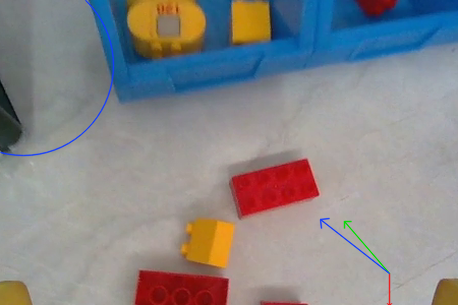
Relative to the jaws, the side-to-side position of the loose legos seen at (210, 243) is 1.3 cm to the left.
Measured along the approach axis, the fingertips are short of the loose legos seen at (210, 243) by 15.6 cm.
